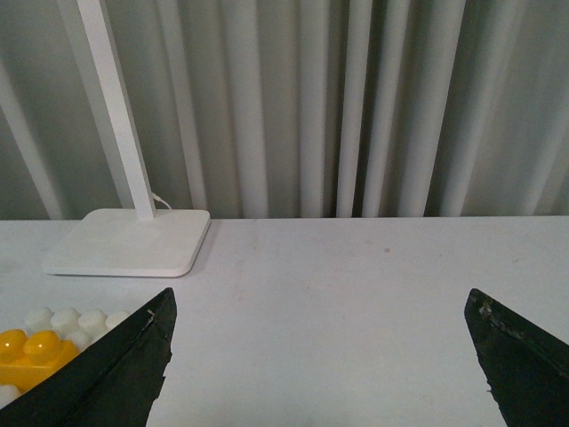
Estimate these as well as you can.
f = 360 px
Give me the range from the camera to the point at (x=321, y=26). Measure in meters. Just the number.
0.468

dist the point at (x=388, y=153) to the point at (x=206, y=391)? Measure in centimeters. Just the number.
42.6

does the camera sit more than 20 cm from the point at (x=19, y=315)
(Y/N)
Y

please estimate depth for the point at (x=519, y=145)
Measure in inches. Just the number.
22.5

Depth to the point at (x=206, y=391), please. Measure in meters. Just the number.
0.324

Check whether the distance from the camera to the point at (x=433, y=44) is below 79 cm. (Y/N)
Y

